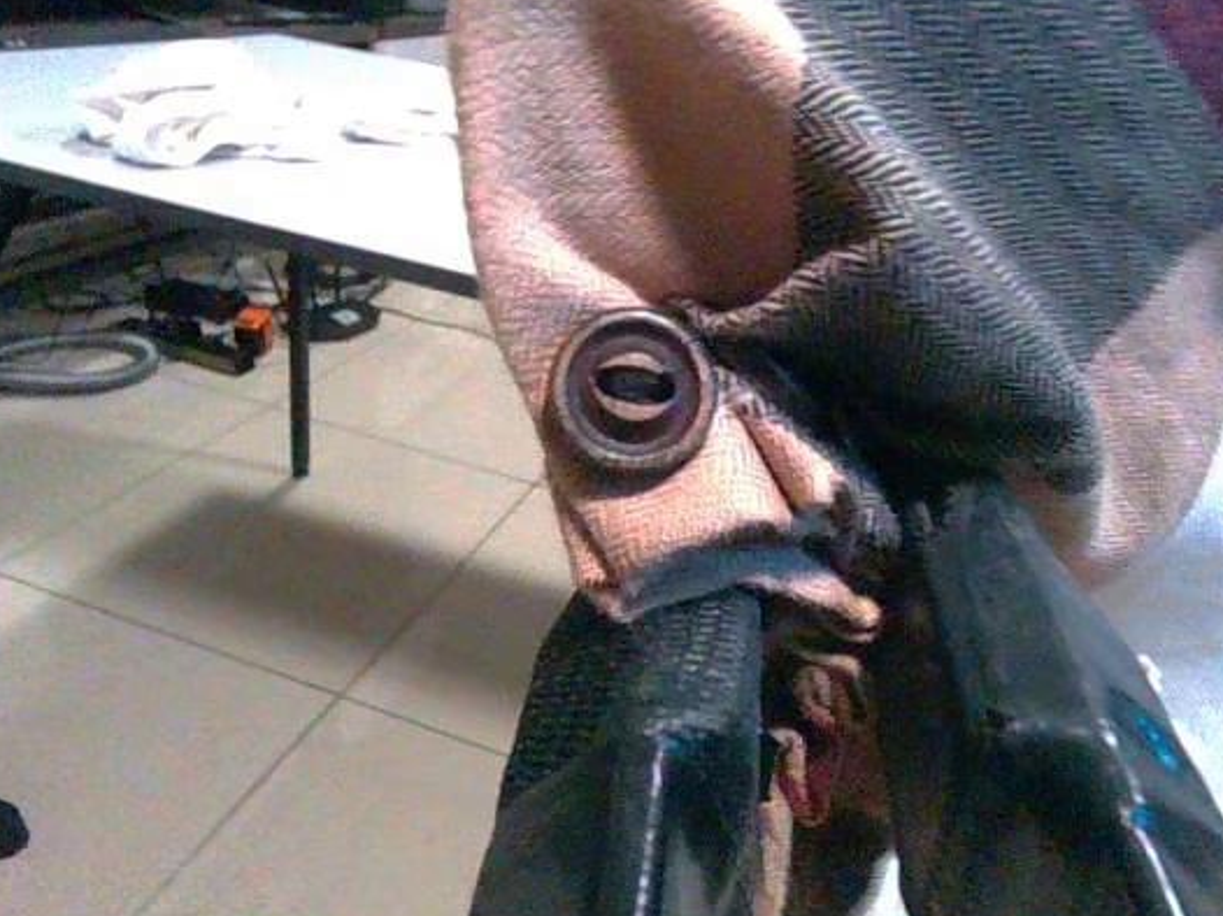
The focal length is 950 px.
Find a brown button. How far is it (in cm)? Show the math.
Position in the image: (633, 377)
Opposite edges: (551, 386), (713, 396)
Size in pixels = sqrt((713 - 551)^2 + (396 - 386)^2) = 162 px
Real size ≈ 1.2 cm
Depth = focal length * real size / size in pixels = 950 * 1.2 / 162 = 7.0 cm
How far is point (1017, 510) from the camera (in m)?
0.075
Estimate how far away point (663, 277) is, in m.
0.079
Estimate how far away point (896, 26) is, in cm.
8.0
